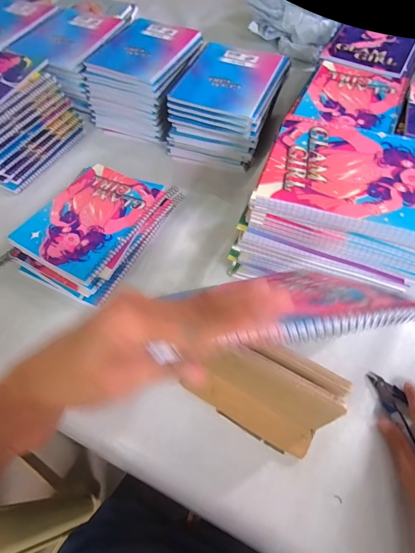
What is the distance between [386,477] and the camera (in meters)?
0.349

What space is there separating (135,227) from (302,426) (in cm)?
35.1

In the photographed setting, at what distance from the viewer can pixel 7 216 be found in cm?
56.3

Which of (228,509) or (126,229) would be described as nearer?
(228,509)

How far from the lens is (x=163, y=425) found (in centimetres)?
37.8

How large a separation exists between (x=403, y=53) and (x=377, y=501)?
0.726m

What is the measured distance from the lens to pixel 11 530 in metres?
0.677

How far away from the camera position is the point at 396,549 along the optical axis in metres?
0.319

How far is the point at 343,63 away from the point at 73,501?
131.1 cm

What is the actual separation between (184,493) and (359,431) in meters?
0.213

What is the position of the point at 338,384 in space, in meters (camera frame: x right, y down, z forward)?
(0.122, 0.100, 0.297)

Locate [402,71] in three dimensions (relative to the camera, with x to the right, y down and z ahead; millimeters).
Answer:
(347, -365, 571)

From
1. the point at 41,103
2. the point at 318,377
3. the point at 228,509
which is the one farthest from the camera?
the point at 41,103

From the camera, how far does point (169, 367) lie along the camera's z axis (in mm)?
176

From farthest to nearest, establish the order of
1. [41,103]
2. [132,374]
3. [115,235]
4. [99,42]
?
[99,42] > [41,103] > [115,235] > [132,374]

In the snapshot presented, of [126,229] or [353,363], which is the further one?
[126,229]

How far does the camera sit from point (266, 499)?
0.341 m

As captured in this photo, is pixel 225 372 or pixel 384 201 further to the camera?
pixel 225 372

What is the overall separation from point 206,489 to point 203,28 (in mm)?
1099

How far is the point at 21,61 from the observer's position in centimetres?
59.6

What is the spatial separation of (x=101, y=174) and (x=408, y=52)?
0.610 metres

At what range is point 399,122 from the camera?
0.499m

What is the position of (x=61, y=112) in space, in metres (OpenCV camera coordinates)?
(-0.285, -0.321, 0.627)
